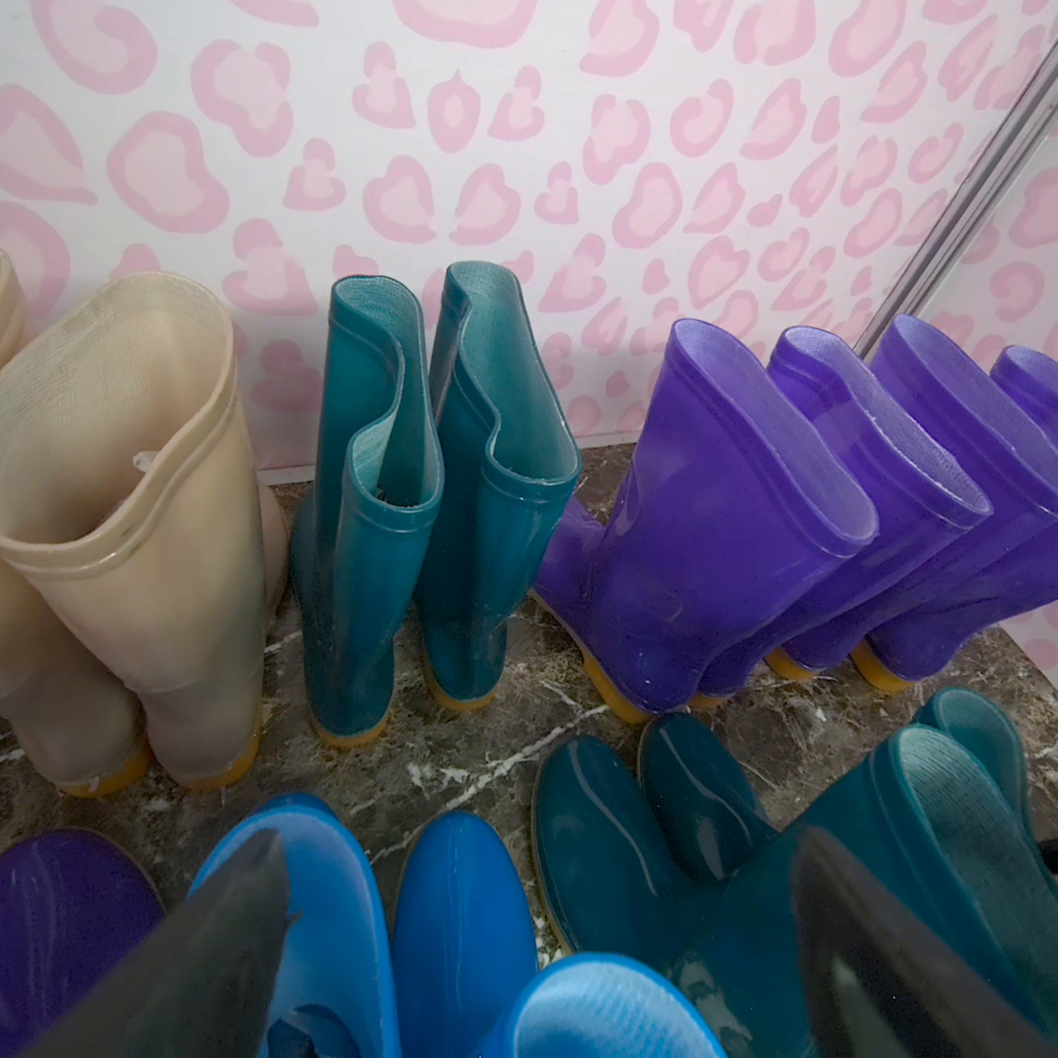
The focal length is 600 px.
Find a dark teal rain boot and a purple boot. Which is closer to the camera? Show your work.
Dark teal rain boot: pixel (511, 454), depth ≈ 26.8 cm
Purple boot: pixel (738, 517), depth ≈ 33.5 cm
Comparison: 26.8 < 33.5
Answer: dark teal rain boot
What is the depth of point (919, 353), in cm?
41.5
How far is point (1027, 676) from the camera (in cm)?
63.7
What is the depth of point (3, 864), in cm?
31.8
